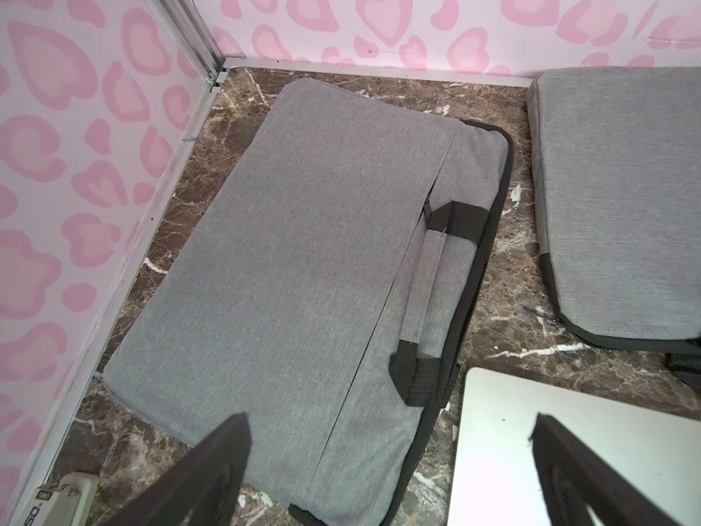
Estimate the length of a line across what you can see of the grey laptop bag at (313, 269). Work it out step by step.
Actual span ≈ 29.7 cm
Endpoints: (211, 204), (455, 360)
Span in pixels = √((455 − 211)² + (360 − 204)²) = 290 px
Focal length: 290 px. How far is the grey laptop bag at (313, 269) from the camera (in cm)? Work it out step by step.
Depth = focal length × actual span ÷ span in pixels = 290 × 29.7 ÷ 290 = 29.7 cm
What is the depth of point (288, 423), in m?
0.254
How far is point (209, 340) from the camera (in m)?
0.282
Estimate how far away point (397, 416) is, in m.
0.245
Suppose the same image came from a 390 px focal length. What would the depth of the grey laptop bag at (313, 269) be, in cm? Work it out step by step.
Depth = focal length × actual span ÷ span in pixels = 390 × 29.7 ÷ 290 = 39.9 cm
